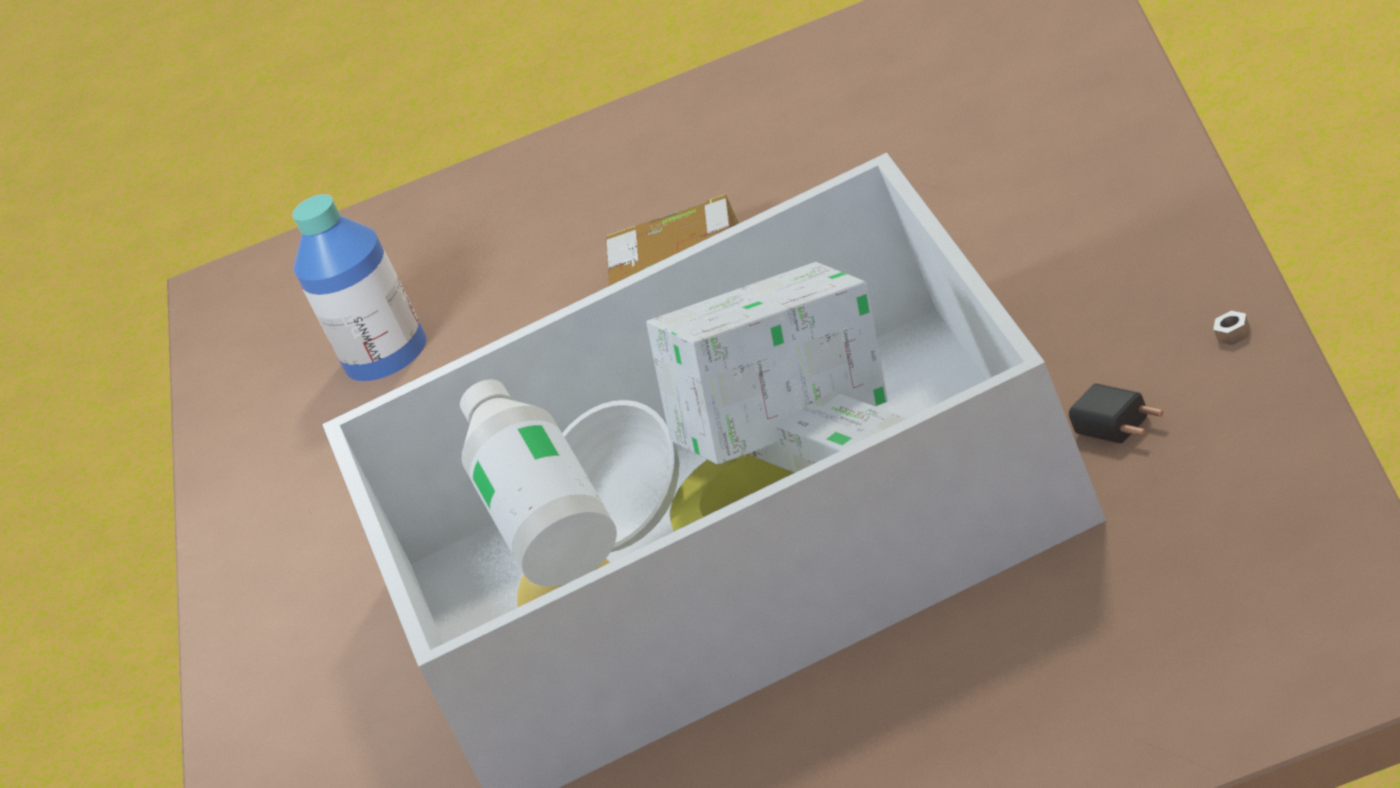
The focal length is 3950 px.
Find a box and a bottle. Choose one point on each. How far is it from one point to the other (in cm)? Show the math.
Box: at (764, 358), depth ~ 237.4 cm
Bottle: at (534, 487), depth ~ 234.8 cm
Difference in the image plane ~ 15.7 cm
Depth difference = 237.4 - 234.8 = 2.6 cm
Straight-line distance = sqrt(difference in the image plane**2 + depth difference**2) = sqrt(15.7**2 + 2.6**2) = 15.9 cm
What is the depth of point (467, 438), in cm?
239.3
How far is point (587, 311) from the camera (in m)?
2.520
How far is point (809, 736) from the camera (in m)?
2.279
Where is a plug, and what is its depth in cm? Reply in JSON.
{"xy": [1110, 413], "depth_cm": 239.2}
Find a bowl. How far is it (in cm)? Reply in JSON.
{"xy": [627, 464], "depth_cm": 247.7}
